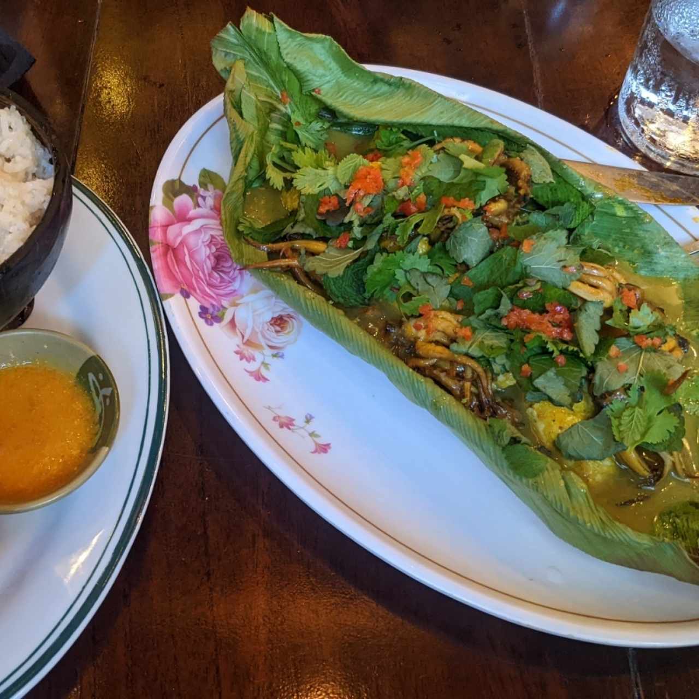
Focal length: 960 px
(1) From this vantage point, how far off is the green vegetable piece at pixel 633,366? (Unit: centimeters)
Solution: Its depth is about 48.7 cm.
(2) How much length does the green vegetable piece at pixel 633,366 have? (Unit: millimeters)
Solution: About 42 mm, I think.
